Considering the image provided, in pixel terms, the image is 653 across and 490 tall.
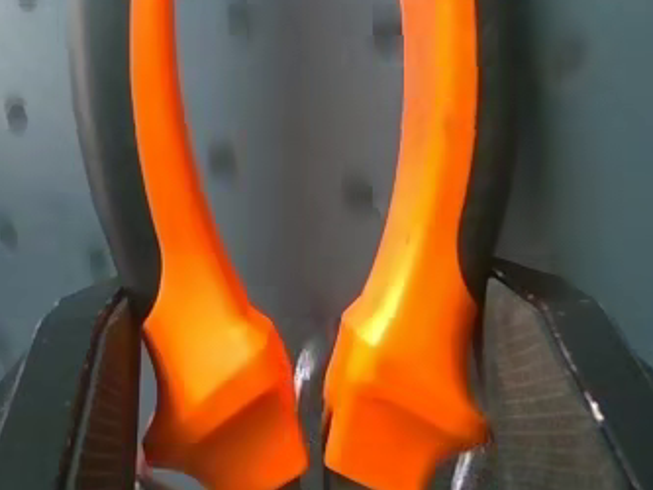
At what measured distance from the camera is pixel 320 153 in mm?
122

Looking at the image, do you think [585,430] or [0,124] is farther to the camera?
[0,124]

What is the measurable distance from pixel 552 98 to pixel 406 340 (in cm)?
4.0

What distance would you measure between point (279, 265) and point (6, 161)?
62 millimetres

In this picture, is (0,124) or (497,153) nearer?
(497,153)

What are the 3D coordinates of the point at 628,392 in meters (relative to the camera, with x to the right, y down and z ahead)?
(0.027, 0.013, 0.073)

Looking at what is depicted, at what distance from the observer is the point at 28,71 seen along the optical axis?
0.463 feet

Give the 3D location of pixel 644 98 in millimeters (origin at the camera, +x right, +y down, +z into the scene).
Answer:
(40, -19, 102)

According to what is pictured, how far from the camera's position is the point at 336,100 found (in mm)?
119

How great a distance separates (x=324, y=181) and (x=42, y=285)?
65mm

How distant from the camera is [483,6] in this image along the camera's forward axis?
87 millimetres

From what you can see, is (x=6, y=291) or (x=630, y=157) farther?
(x=6, y=291)

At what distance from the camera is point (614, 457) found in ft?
0.223

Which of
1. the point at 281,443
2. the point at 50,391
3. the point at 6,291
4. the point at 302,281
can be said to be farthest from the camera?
the point at 6,291

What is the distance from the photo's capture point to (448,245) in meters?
0.090

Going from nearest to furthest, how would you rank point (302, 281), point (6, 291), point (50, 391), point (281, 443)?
1. point (50, 391)
2. point (281, 443)
3. point (302, 281)
4. point (6, 291)

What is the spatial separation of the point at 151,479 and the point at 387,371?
3.4cm

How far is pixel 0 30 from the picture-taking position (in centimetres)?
14.2

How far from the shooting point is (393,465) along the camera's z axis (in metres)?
0.094

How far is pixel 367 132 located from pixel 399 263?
3.4cm

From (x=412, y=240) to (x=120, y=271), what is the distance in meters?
0.033

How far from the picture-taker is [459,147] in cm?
8.8

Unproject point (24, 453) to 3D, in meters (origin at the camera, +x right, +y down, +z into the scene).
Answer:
(-0.026, 0.018, 0.065)
